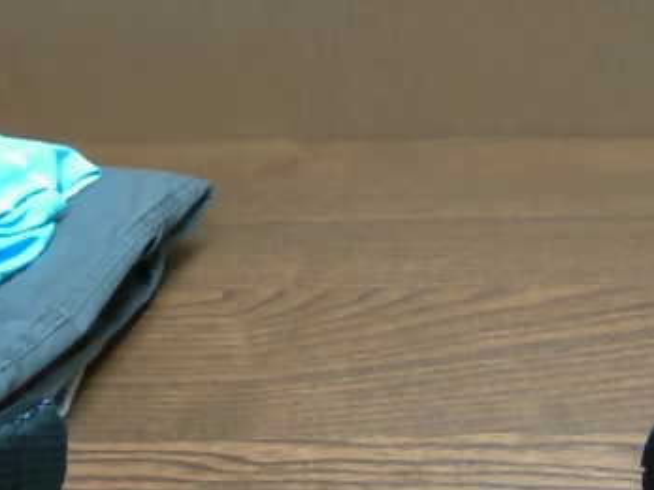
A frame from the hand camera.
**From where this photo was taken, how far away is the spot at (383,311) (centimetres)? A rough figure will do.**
38 cm

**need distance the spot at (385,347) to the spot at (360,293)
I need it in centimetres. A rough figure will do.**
5 cm

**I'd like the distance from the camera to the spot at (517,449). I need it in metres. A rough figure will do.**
0.29 m

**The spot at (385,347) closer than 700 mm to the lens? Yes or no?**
Yes

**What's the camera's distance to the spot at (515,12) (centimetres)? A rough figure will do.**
53 cm

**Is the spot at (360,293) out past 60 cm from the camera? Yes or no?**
No

